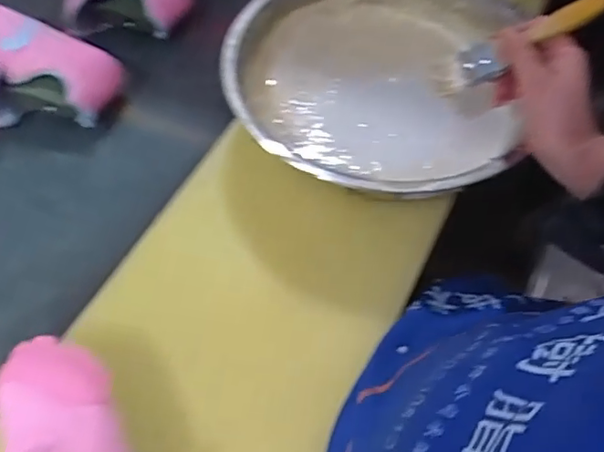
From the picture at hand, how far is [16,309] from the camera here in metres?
0.589

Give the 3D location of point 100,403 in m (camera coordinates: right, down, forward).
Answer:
(-0.154, 0.135, 0.426)

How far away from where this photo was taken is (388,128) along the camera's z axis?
0.629m

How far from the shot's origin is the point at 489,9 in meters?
0.650

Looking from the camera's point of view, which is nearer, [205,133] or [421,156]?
[421,156]

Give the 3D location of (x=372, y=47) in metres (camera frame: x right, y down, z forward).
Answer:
(0.088, -0.222, 0.700)

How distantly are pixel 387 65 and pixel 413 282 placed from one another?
0.284m

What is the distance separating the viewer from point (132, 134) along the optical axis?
72.1 centimetres

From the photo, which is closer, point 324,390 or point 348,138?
point 324,390

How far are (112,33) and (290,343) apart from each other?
0.567 metres

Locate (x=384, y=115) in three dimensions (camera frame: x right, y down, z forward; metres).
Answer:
(0.093, -0.126, 0.639)

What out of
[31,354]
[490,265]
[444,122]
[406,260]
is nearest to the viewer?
[31,354]

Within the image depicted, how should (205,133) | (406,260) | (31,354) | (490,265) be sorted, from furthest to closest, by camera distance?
(490,265), (205,133), (406,260), (31,354)

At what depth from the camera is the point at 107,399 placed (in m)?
0.432

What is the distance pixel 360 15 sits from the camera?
0.701 meters

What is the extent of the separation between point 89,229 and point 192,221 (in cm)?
16.7

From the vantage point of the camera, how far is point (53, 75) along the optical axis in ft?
2.305

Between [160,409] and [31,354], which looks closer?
[31,354]

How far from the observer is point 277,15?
64.4cm

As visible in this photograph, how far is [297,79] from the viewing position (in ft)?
2.205

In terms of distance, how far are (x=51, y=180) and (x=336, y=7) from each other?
0.412m

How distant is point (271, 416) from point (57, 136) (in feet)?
1.464

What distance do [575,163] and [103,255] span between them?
1.576 ft
